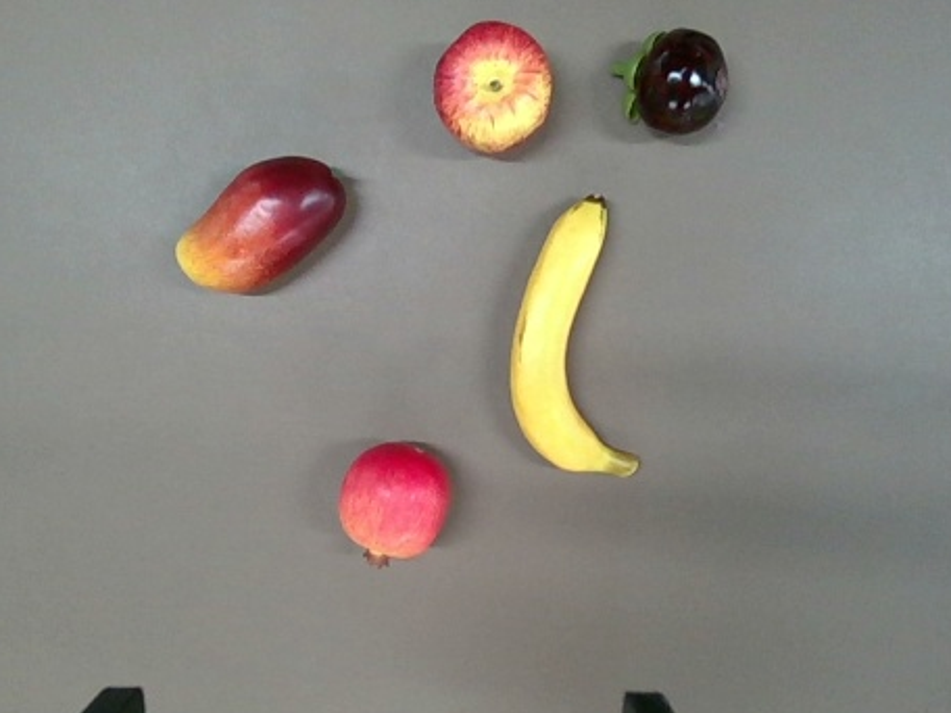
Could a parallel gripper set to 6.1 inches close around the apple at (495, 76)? Yes
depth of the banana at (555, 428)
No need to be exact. Roughly 22 inches
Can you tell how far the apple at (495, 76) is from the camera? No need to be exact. Roughly 19 inches
